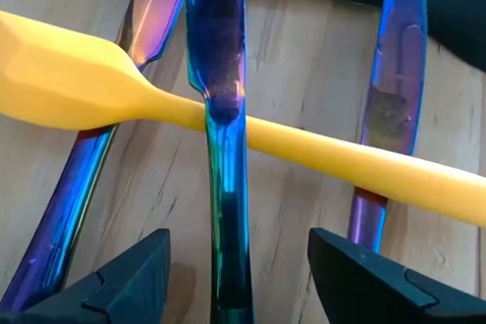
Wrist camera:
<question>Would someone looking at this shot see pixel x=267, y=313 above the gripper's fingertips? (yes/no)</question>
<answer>No</answer>
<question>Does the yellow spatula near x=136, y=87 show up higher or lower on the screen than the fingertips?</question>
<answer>Higher</answer>
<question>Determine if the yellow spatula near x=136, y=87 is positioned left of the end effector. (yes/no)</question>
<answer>Yes</answer>
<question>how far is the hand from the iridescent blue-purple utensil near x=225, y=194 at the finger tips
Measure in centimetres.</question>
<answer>2.0 centimetres</answer>
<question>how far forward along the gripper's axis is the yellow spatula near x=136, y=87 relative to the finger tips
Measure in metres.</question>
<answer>0.021 metres</answer>
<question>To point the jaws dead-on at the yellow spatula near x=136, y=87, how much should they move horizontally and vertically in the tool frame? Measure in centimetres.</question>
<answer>3.7 centimetres left / 4.7 centimetres up</answer>
